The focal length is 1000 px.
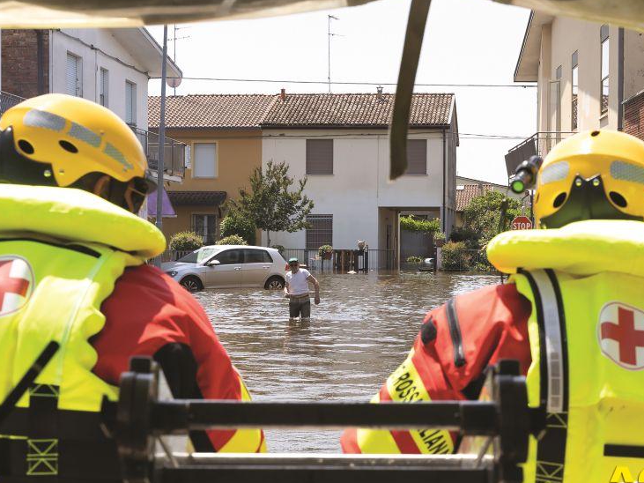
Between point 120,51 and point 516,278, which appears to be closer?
point 516,278

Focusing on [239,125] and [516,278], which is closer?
[516,278]

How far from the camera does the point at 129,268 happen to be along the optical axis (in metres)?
2.75

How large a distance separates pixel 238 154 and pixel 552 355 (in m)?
45.7

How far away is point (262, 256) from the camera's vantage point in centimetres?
2864

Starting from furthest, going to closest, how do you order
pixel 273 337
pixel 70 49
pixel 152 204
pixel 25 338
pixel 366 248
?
pixel 366 248 > pixel 152 204 > pixel 70 49 > pixel 273 337 > pixel 25 338

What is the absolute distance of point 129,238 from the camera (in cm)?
259

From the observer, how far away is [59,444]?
239 cm

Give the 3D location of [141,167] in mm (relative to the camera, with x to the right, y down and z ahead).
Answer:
(-586, -238, 3239)

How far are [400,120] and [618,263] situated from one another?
0.82 m

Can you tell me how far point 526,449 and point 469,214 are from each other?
4644cm

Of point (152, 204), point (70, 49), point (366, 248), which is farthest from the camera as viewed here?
point (366, 248)

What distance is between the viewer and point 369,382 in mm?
11203

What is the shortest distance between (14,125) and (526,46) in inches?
1264

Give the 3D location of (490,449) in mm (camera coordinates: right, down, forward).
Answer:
(301, 372, 1784)

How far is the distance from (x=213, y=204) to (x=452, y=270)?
11747 millimetres

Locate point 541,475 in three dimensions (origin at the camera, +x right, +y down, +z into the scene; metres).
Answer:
(0.54, 0.57, 2.45)

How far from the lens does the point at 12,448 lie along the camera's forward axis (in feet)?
7.85

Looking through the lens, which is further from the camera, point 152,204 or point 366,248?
point 366,248

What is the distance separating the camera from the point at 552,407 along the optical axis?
95.8 inches

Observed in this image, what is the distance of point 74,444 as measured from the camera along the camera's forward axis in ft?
7.83

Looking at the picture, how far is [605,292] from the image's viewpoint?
2487mm

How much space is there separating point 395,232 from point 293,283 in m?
31.9
